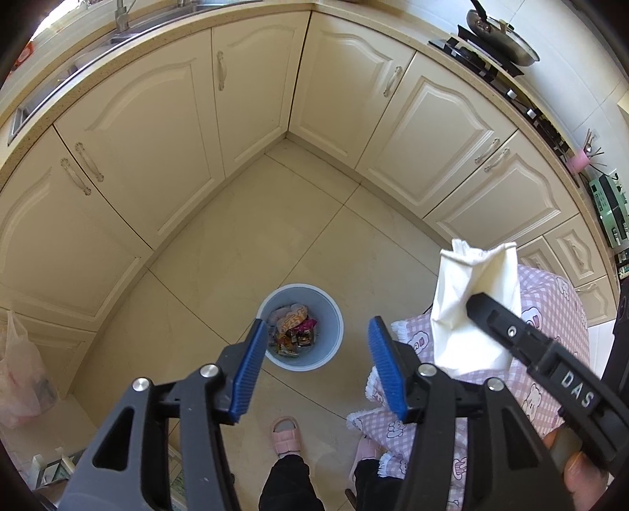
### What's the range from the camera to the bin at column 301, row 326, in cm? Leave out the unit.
84.2

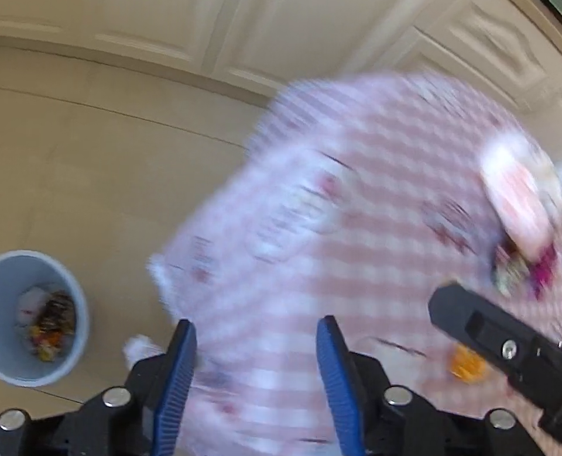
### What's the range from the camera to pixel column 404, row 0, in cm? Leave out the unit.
64.7

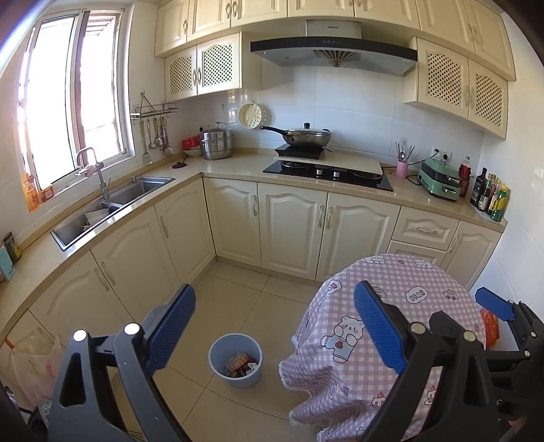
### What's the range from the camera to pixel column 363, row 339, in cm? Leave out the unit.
42.1

